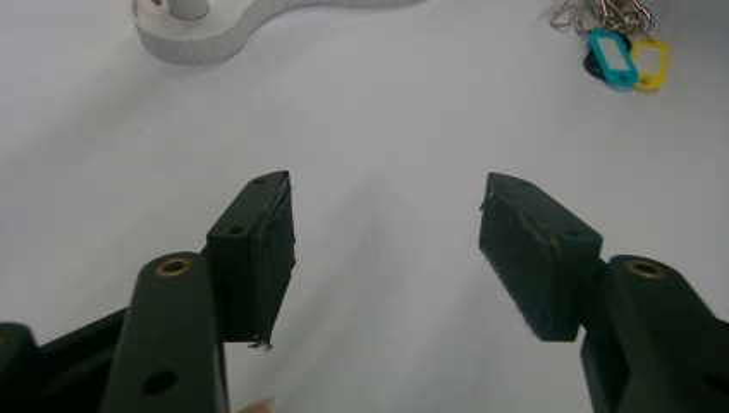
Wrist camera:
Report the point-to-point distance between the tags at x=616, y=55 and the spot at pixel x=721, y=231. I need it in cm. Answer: Around 11.8 cm, point to point.
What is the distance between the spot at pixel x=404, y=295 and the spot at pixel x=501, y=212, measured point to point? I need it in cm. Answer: Roughly 6.8 cm.
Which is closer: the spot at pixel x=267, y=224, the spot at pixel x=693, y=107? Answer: Pretty sure it's the spot at pixel x=267, y=224.
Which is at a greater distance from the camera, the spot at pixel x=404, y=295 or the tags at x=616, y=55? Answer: Probably the tags at x=616, y=55.
